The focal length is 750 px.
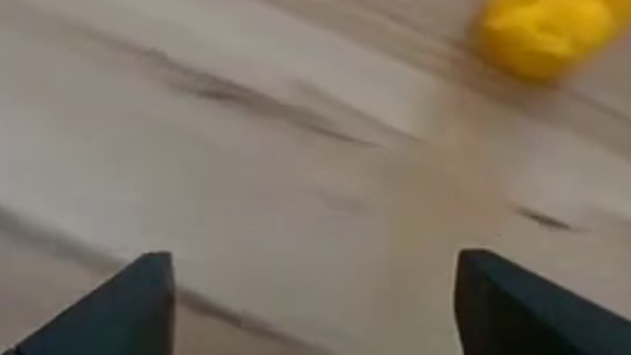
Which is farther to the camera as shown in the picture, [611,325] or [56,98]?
[56,98]

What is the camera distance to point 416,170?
0.462ft

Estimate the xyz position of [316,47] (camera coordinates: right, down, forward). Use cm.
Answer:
(0.0, -2.5, 14.4)

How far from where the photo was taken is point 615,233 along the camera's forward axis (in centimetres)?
14.3

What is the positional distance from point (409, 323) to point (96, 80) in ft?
0.24

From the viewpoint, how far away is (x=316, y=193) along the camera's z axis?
0.14 m

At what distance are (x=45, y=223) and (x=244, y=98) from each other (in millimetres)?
43

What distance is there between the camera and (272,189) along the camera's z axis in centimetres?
13.7

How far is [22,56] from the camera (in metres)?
0.14

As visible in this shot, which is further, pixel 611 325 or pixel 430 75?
pixel 430 75

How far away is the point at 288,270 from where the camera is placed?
0.440 ft

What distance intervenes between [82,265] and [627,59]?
0.11 meters

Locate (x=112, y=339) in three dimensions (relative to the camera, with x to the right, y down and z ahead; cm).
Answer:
(-2.1, 1.6, 7.5)

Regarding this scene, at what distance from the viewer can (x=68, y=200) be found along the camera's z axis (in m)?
0.13

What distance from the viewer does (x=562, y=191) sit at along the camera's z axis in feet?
0.47

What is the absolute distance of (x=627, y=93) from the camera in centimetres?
15.0

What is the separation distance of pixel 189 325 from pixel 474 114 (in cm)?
6.6

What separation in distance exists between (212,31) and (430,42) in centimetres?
4.2

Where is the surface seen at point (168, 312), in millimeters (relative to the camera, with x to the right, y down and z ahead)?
(-19, 17, 96)
